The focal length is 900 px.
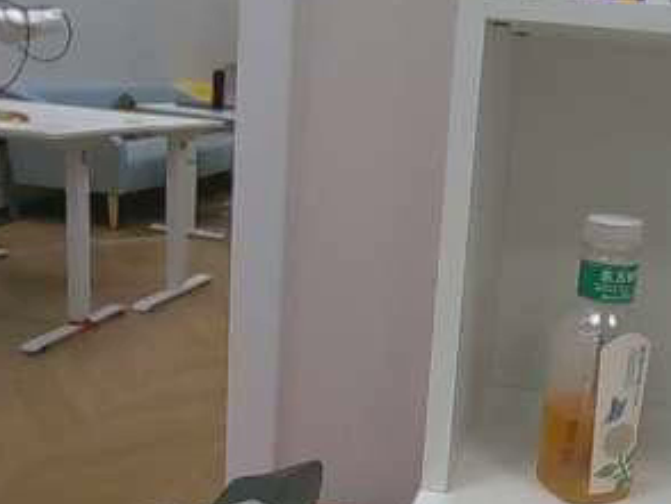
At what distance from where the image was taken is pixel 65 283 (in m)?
4.13

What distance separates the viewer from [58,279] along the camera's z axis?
166.08 inches

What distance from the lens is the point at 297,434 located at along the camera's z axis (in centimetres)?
94.0

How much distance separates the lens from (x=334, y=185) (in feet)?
2.88

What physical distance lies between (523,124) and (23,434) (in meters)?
2.13

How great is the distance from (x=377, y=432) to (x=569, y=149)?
34.5cm

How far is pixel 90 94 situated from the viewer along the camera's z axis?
17.801ft

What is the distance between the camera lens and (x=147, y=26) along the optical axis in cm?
613.3

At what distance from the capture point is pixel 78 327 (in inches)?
137.23

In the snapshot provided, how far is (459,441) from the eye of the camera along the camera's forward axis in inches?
27.21

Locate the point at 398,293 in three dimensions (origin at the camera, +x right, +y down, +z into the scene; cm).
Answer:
(6.3, 4.0, 87.9)

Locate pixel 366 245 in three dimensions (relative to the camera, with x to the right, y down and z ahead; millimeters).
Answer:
(32, -6, 879)

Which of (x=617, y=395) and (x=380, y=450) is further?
(x=380, y=450)

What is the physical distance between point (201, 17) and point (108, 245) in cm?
220.0

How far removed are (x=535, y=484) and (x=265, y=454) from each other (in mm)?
365

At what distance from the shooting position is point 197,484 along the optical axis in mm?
2297

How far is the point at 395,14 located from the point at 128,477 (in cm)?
178.1

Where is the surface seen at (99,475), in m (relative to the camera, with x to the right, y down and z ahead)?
(-0.574, 0.557, 2.341)

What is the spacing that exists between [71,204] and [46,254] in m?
1.35

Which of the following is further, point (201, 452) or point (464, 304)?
point (201, 452)

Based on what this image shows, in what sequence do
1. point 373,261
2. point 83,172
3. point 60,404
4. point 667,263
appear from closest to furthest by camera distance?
point 667,263 < point 373,261 < point 60,404 < point 83,172

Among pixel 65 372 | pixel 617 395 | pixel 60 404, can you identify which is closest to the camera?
pixel 617 395

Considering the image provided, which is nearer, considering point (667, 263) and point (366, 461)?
point (667, 263)
